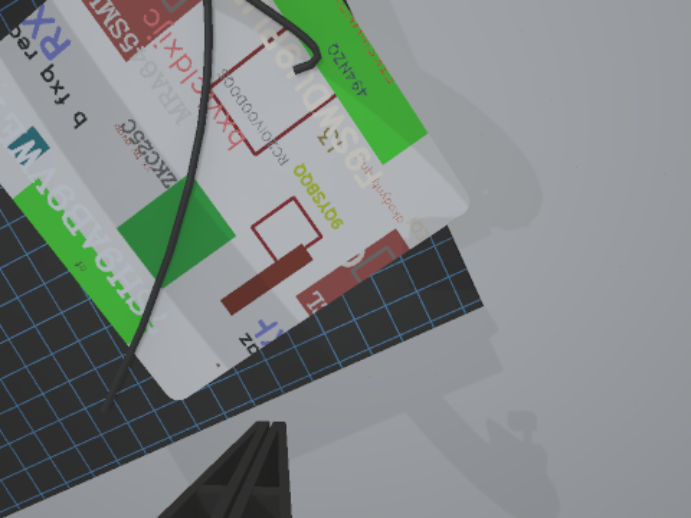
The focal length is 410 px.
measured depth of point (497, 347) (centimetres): 110.9
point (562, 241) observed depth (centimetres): 105.7
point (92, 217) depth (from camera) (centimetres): 35.0
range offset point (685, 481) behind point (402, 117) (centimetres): 82.4
